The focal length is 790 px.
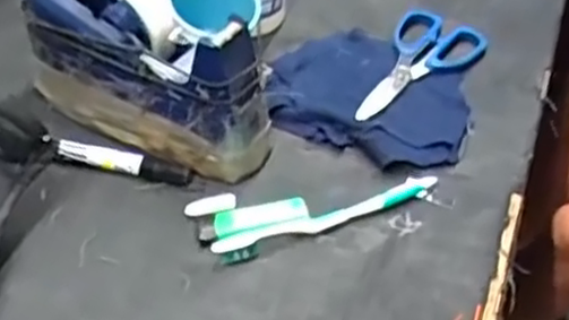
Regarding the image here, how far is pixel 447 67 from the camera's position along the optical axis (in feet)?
2.312

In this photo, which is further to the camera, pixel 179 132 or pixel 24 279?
pixel 179 132

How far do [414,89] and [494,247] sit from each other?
0.555 ft

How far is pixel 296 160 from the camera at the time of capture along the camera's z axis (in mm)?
637

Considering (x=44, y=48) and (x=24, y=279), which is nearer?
(x=24, y=279)

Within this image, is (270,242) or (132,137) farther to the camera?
(132,137)

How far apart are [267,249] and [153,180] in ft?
0.367

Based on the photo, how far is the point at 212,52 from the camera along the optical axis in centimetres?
54.7

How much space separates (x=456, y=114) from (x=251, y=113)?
185 mm

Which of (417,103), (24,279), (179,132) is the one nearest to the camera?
(24,279)

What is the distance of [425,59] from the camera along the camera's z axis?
0.702 metres

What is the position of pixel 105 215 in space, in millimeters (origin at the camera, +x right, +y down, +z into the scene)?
(-130, 41, 587)

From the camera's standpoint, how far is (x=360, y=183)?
610 millimetres

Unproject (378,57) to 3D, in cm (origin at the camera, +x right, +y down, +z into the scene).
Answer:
(8.5, -9.3, 71.1)

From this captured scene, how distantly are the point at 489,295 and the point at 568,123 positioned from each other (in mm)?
620

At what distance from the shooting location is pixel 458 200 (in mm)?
603

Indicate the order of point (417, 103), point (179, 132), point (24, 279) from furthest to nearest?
1. point (417, 103)
2. point (179, 132)
3. point (24, 279)

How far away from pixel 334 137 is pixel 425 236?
0.118 meters

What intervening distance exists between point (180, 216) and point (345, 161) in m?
0.137

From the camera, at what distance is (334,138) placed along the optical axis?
0.637 m

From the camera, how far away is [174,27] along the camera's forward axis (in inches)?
23.67

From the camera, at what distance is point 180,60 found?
584 mm

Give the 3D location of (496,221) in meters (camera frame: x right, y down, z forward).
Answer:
(0.161, 0.046, 0.589)
